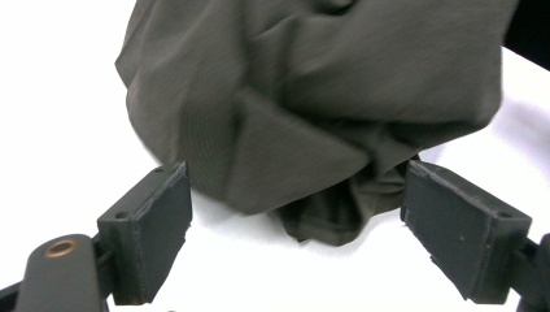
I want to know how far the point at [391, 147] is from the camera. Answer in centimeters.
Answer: 17.3 centimeters.
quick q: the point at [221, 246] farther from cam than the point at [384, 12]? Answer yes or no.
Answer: Yes.
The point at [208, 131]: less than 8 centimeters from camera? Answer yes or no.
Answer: No.
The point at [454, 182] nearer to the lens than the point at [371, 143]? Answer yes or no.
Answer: Yes.
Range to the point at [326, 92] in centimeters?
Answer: 14.7 centimeters.
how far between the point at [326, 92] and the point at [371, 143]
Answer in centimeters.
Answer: 4.5 centimeters.
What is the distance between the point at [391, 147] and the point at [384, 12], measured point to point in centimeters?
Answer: 7.8 centimeters.
